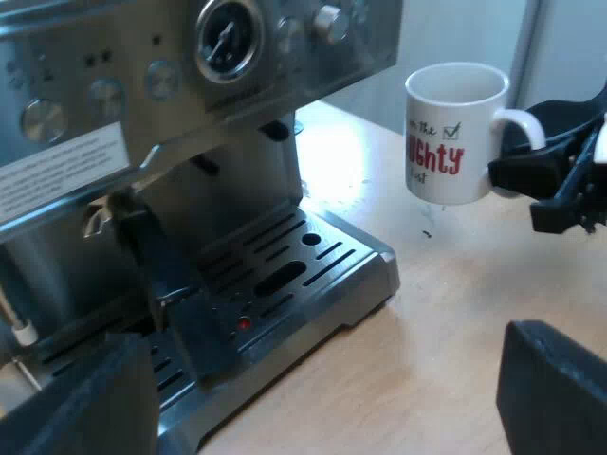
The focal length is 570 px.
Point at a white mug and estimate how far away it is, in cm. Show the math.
Position in the image: (458, 116)
Edge pixels: (405, 133), (543, 133)
Size in the image = 543 − 405 = 138 px
Real size ≈ 10.9 cm
Depth = focal length × real size / size in the image = 570 × 10.9 / 138 = 45.0 cm
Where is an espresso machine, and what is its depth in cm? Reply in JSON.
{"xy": [155, 223], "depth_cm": 31.0}
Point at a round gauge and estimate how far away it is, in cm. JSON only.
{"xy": [229, 23], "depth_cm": 29.3}
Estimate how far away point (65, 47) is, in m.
0.24
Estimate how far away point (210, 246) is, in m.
0.51
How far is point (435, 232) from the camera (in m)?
0.63
